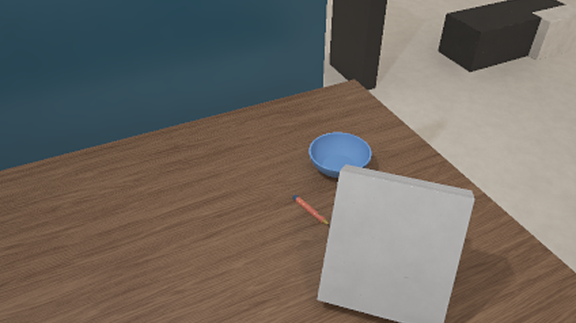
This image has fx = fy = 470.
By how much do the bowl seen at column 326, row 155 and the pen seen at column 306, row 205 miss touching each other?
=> Around 2.5 inches
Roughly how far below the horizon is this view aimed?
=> Around 40°
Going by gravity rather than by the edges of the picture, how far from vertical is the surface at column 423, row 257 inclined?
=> Around 28°
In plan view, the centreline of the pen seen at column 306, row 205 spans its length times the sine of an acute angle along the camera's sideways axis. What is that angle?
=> Around 40°
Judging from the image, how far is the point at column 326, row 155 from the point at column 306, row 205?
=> Around 5.6 inches
